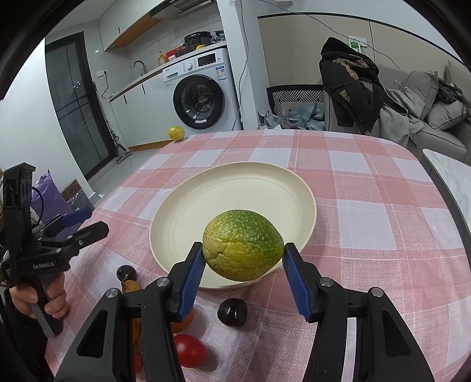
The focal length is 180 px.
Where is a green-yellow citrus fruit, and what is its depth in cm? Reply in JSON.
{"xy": [243, 244], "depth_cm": 9.7}
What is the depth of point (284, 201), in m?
0.225
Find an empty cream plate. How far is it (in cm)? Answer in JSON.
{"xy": [206, 199], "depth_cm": 25.7}
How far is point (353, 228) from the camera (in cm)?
18.0
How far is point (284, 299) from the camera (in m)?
0.140
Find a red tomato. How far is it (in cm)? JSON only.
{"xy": [191, 350], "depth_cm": 9.6}
